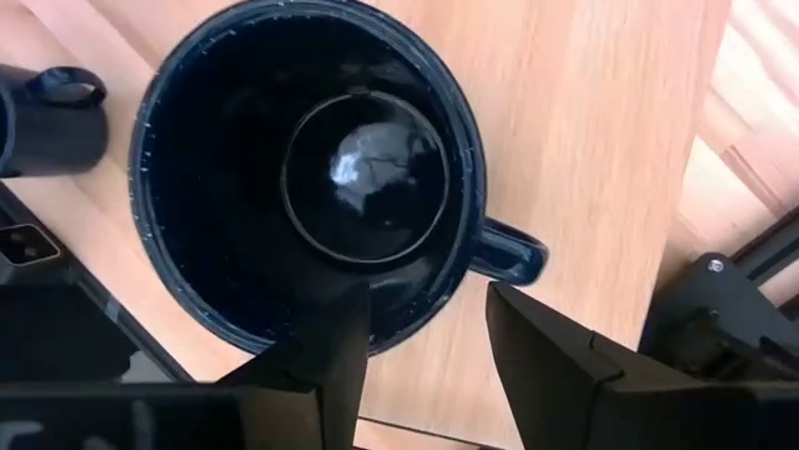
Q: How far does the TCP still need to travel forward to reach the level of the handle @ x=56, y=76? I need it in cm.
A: 22.4 centimetres
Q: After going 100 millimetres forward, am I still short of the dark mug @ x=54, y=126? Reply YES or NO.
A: YES
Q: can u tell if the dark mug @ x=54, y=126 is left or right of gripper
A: left
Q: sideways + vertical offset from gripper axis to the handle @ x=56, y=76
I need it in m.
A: left by 0.265 metres; up by 0.056 metres
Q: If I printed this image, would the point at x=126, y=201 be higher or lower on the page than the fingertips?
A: higher
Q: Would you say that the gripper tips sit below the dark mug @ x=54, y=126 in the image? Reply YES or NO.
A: YES
